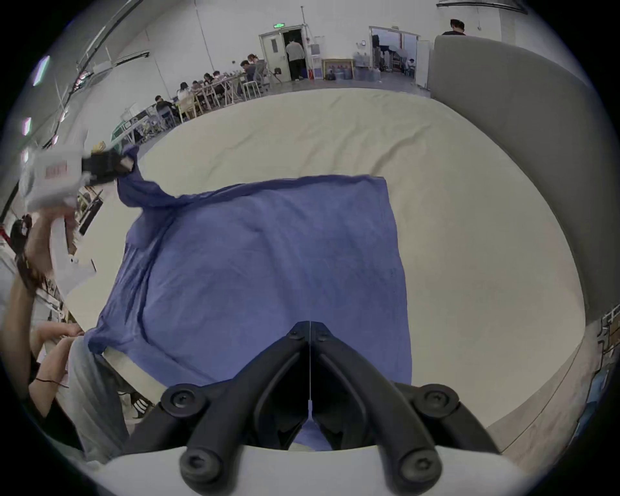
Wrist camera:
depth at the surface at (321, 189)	29.3 cm.
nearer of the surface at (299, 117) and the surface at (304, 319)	The surface at (304, 319).
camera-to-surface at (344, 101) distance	61.9 cm.
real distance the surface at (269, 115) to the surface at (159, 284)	69.6 cm.
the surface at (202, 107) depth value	370.1 cm.
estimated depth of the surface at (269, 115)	59.5 cm.
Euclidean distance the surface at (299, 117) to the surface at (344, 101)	27.4 cm.
